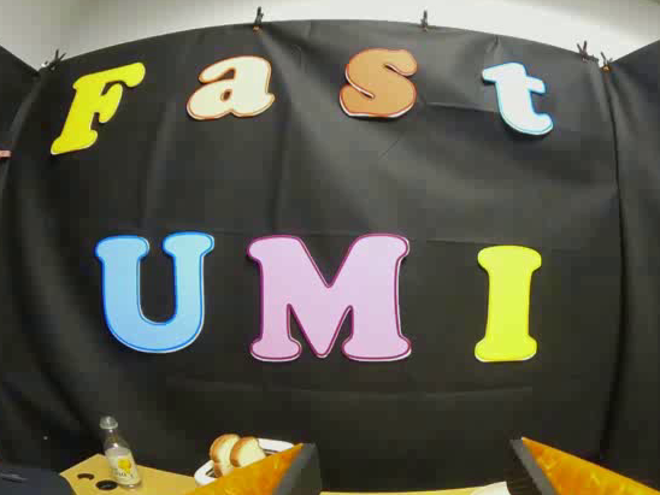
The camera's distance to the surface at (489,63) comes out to 102.6 cm.
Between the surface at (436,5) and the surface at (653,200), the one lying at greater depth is the surface at (436,5).
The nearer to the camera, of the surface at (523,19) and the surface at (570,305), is the surface at (570,305).
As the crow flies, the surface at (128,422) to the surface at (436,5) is 171.7 cm.
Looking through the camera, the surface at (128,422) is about 78.1 cm away.
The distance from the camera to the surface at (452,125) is 95.4 cm.
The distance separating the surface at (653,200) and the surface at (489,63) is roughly 70.5 cm.
